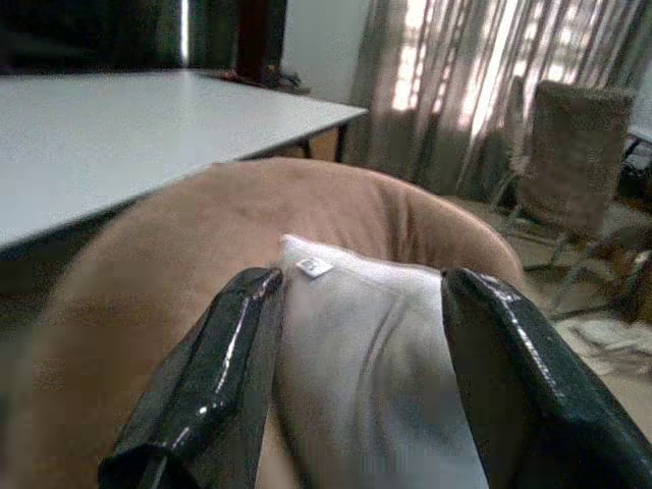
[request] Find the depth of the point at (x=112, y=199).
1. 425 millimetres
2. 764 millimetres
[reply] 1. 425 millimetres
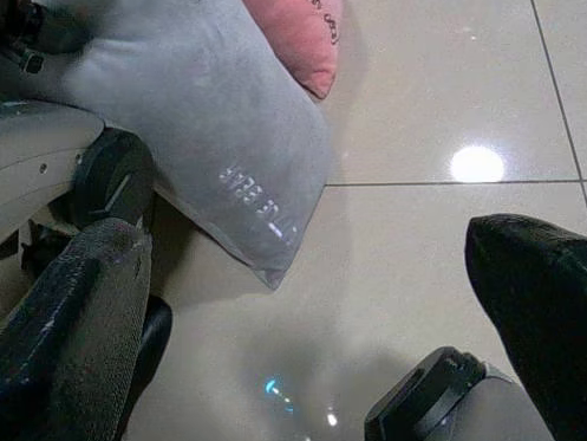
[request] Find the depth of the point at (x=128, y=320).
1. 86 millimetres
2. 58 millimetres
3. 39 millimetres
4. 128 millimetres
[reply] 1. 86 millimetres
